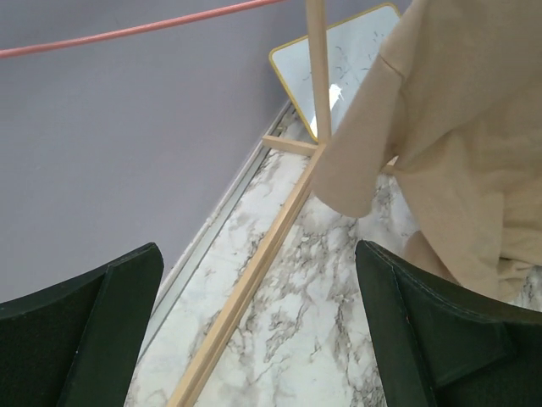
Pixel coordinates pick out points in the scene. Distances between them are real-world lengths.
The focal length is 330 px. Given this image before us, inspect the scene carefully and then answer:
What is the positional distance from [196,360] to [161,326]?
0.111 meters

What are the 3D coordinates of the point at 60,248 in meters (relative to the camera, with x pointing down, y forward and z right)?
(0.045, 0.364, -0.237)

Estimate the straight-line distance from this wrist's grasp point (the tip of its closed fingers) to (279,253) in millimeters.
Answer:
379

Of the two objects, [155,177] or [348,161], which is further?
[155,177]

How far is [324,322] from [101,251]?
0.304 metres

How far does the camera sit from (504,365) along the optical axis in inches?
2.21

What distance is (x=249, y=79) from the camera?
621 mm

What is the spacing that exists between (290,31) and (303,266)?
20.81 inches

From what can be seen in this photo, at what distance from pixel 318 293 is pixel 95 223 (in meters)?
0.306

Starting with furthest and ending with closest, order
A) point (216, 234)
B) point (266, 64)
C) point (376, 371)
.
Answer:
point (266, 64) > point (216, 234) > point (376, 371)

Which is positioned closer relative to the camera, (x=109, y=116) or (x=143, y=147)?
(x=109, y=116)

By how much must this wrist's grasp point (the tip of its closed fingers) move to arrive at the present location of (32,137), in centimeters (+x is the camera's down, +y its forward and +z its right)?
(-8.5, 16.4, -22.3)

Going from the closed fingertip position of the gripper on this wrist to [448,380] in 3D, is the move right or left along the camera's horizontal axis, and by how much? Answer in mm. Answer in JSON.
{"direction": "right", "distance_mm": 46}

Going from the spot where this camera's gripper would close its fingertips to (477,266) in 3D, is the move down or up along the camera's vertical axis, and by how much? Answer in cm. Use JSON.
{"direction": "down", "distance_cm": 4.7}

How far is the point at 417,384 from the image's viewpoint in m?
0.089

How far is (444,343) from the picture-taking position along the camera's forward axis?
0.245 ft

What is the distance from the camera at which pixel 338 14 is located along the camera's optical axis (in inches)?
30.91

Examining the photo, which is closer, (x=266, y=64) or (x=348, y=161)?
(x=348, y=161)

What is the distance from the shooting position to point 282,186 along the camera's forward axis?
611 millimetres

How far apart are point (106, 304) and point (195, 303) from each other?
0.419 m

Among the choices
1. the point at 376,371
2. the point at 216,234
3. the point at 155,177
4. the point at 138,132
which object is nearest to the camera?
the point at 376,371

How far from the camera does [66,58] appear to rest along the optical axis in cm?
32.3

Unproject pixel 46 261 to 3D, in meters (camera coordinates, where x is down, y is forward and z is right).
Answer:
(0.058, 0.353, -0.245)

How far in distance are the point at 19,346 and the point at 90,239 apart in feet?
1.224

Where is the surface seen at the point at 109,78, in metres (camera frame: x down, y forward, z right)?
(-0.146, 0.370, -0.185)

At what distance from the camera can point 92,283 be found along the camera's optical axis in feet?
0.309

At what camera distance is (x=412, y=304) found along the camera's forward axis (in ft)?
0.300
